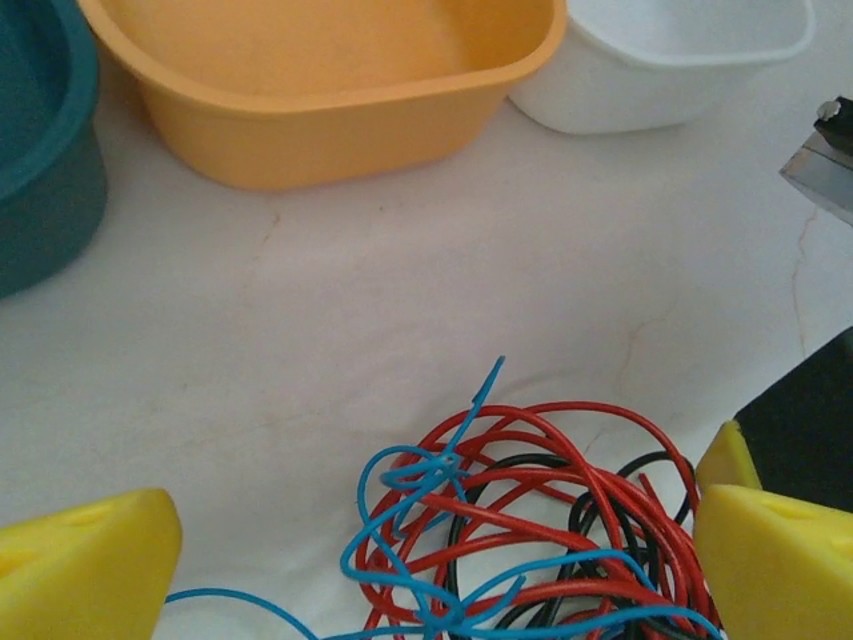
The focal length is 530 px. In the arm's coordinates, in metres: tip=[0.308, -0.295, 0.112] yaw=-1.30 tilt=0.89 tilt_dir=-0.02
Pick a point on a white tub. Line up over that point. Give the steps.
White tub: pixel (637, 63)
Spot straight below the gripper: (345, 525)
Error right in the picture ≈ 0.097 m
Error up in the picture ≈ 0.170 m
Picture right, in the arm's axes = (cos(yaw), sin(yaw)) = (cos(-1.30), sin(-1.30)) = (0.267, -0.964)
Picture up, in the arm's axes = (-sin(yaw), cos(yaw)) = (0.964, 0.267)
Move = error right · picture right + error up · picture up = 0.097 · (0.267, -0.964) + 0.170 · (0.964, 0.267) = (0.190, -0.048) m
New position = tip + move = (0.308, -0.295) + (0.190, -0.048) = (0.498, -0.343) m
Distance to move = √(0.190² + (-0.048)²) = 0.196 m
Already lined up (within 0.02 m)? 0.196 ≥ 0.02, so no
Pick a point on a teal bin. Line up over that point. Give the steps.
Teal bin: pixel (51, 166)
Spot straight below the gripper: (345, 525)
Error right in the picture ≈ -0.087 m
Error up in the picture ≈ 0.080 m
Picture right, in the arm's axes = (cos(yaw), sin(yaw)) = (cos(-1.30), sin(-1.30)) = (0.267, -0.964)
Picture up, in the arm's axes = (-sin(yaw), cos(yaw)) = (0.964, 0.267)
Move = error right · picture right + error up · picture up = -0.087 · (0.267, -0.964) + 0.080 · (0.964, 0.267) = (0.054, 0.105) m
New position = tip + move = (0.308, -0.295) + (0.054, 0.105) = (0.362, -0.190) m
Distance to move = √(0.054² + 0.105²) = 0.118 m
Already lined up (within 0.02 m)? 0.118 ≥ 0.02, so no
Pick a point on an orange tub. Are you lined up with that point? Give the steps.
Orange tub: pixel (264, 99)
Spot straight below the gripper: (345, 525)
Error right in the picture ≈ -0.041 m
Error up in the picture ≈ 0.112 m
Picture right, in the arm's axes = (cos(yaw), sin(yaw)) = (cos(-1.30), sin(-1.30)) = (0.267, -0.964)
Picture up, in the arm's axes = (-sin(yaw), cos(yaw)) = (0.964, 0.267)
Move = error right · picture right + error up · picture up = -0.041 · (0.267, -0.964) + 0.112 · (0.964, 0.267) = (0.097, 0.069) m
New position = tip + move = (0.308, -0.295) + (0.097, 0.069) = (0.405, -0.226) m
Distance to move = √(0.097² + 0.069²) = 0.119 m
Lined up (within 0.02 m)? 0.119 ≥ 0.02, so no
